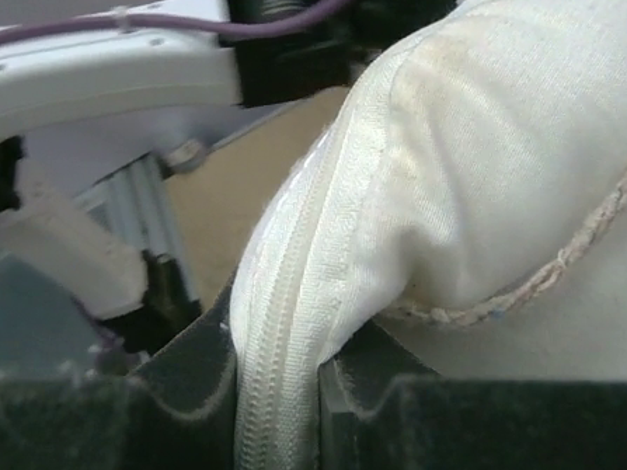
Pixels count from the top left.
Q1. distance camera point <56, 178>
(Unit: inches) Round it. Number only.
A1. 34

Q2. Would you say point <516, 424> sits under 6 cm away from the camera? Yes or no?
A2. Yes

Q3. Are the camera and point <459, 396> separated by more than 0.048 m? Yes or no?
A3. No

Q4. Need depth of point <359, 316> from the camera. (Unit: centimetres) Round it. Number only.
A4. 9

